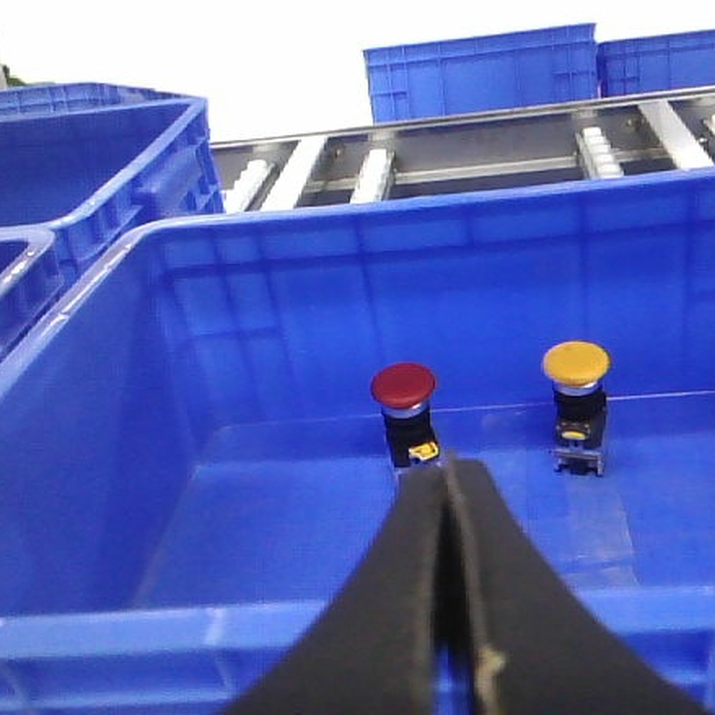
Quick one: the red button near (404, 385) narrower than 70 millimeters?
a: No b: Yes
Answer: b
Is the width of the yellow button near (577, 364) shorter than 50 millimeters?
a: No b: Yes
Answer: b
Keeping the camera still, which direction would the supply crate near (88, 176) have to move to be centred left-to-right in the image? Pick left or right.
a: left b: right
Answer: b
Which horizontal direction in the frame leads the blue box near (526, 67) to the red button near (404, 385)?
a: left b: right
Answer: a
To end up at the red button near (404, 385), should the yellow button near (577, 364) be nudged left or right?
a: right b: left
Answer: b
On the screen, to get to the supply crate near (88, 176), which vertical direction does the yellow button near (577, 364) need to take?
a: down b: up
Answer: b
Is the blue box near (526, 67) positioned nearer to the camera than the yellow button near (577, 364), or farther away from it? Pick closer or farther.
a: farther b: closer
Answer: a
